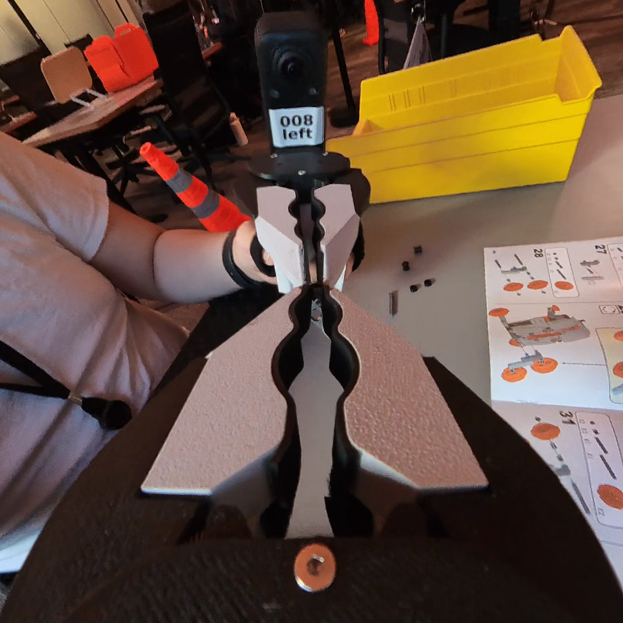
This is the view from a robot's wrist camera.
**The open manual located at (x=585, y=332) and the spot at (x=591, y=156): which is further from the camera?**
the spot at (x=591, y=156)

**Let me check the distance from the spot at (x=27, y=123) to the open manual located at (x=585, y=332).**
approximately 358.9 cm

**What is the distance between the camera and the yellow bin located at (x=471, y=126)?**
approximately 38.6 cm

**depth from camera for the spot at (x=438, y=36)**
approximately 176.7 cm

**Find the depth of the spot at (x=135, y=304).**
approximately 46.3 cm

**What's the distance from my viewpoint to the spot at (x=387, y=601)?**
approximately 4.5 cm

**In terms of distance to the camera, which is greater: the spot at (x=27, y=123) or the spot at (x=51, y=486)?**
the spot at (x=27, y=123)

